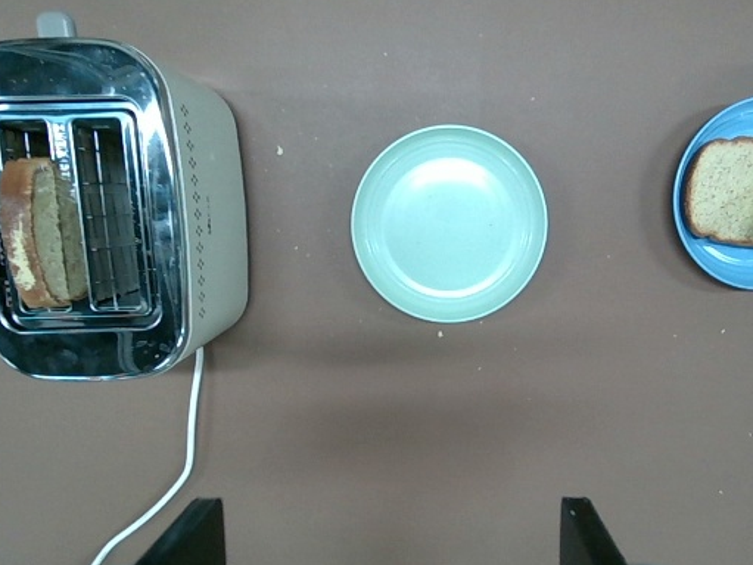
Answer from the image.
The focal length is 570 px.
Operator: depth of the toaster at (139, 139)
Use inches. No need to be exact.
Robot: 16
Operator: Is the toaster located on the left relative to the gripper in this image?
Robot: Yep.
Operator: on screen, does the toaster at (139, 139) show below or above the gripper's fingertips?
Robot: Above.
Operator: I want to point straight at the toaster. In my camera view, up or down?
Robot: up
